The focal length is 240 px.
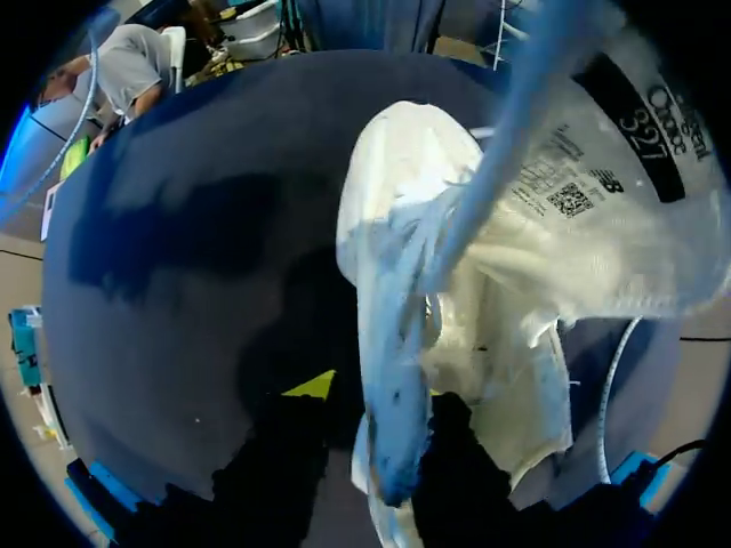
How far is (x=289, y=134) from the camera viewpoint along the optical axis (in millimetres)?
174

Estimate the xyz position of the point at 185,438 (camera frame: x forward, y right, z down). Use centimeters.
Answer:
(14.7, -17.4, 15.6)

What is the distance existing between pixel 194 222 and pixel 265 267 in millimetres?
85

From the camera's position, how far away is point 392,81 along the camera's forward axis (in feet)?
0.593

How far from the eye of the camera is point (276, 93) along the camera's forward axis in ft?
0.587

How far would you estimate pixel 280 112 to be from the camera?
0.176 m

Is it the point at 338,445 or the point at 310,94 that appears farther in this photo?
the point at 310,94

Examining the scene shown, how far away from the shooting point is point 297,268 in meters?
0.163

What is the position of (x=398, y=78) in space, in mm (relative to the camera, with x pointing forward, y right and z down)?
(181, 35, -206)

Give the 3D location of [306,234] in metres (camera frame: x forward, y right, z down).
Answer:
(0.165, -0.040, -0.032)

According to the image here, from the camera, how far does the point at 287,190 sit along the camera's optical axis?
168mm

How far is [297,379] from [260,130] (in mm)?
211

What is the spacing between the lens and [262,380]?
0.508 feet

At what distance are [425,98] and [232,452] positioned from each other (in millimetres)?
371

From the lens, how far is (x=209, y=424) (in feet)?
0.493

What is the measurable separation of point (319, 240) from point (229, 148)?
0.131 meters

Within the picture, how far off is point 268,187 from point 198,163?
0.307ft

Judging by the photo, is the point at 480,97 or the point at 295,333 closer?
the point at 295,333

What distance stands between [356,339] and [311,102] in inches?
8.32

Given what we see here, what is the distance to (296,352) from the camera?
0.157 meters
